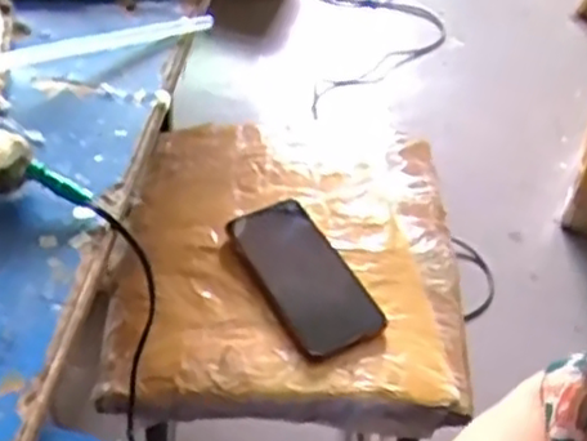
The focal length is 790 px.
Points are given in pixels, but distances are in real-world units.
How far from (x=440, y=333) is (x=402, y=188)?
17.1 cm

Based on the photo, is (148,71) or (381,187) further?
(381,187)

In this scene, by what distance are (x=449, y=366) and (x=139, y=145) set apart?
1.087 feet

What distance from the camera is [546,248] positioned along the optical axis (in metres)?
1.361

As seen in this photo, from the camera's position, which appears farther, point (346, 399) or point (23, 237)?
point (346, 399)

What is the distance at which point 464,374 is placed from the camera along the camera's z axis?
675 mm

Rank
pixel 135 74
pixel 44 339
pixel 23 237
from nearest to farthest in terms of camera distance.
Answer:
pixel 44 339
pixel 23 237
pixel 135 74

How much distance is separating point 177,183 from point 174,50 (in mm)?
229

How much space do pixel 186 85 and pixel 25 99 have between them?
1303 millimetres

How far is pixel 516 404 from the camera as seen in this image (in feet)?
1.190

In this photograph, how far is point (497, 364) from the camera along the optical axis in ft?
4.244

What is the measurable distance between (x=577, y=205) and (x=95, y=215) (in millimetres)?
1072

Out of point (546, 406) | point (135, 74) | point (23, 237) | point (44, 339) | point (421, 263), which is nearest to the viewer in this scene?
point (546, 406)

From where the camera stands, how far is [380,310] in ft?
2.290

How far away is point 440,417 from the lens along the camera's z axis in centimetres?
64.9

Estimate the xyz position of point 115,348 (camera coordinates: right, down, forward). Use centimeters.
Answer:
(-15.7, 11.2, 69.5)

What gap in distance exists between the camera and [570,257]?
137.8 cm

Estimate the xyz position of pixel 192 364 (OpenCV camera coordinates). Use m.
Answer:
(-0.083, 0.119, 0.654)

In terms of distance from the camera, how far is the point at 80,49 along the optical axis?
22.95 inches

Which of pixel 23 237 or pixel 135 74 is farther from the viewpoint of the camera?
pixel 135 74

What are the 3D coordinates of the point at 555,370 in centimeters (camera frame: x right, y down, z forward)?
(11.8, 6.7, 35.8)

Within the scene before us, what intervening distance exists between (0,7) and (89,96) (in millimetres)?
123

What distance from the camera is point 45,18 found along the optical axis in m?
0.596
